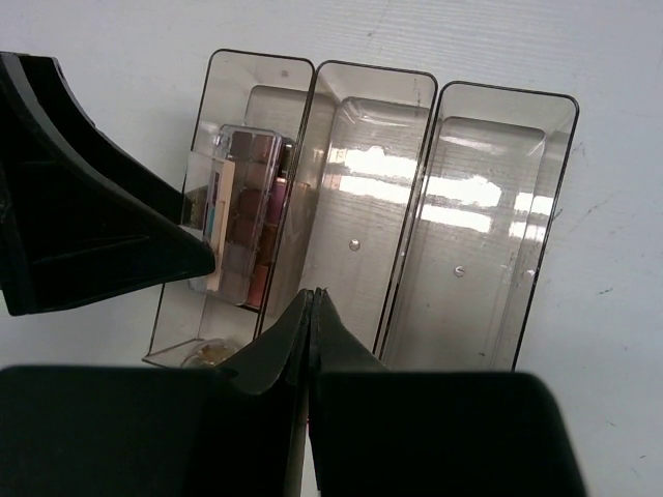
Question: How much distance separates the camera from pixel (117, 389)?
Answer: roughly 33 mm

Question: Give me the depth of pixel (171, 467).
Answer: roughly 29 mm

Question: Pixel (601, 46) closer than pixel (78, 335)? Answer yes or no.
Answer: yes

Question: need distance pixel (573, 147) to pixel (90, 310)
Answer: roughly 423 mm

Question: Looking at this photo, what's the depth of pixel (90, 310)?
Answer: roughly 375 mm

